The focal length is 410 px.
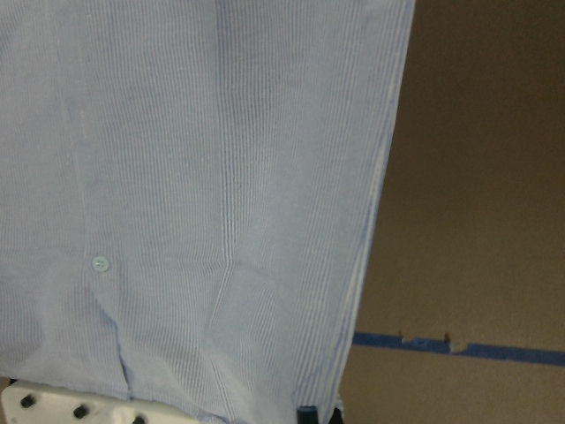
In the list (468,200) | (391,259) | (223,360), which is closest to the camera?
(223,360)

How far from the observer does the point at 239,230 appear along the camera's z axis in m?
0.24

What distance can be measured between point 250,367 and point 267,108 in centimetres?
13.7

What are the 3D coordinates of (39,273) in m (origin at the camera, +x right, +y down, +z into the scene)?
(-0.162, 0.042, 0.271)

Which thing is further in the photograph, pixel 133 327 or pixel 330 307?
pixel 133 327

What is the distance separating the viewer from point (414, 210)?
254 millimetres

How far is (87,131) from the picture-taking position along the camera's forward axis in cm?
25.3

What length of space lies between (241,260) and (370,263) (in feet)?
0.29

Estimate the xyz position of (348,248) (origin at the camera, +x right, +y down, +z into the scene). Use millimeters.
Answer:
(28, 17, 178)

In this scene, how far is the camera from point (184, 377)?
0.778 feet

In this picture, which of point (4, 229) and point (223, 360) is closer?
point (223, 360)

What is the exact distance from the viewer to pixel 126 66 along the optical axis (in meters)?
0.24

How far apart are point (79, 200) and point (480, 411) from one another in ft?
0.97

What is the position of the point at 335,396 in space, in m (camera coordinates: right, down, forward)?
(0.020, 0.071, 0.157)

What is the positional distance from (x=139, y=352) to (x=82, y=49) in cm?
18.5

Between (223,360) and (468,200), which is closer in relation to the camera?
(223,360)

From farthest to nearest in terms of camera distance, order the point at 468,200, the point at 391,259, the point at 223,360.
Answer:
the point at 391,259 > the point at 468,200 > the point at 223,360

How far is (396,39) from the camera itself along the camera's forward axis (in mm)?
173

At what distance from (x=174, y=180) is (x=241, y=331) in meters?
0.10

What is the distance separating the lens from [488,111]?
0.758 ft

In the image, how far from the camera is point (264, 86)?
0.734 feet

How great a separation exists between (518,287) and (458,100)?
0.389 feet

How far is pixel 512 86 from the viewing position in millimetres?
225
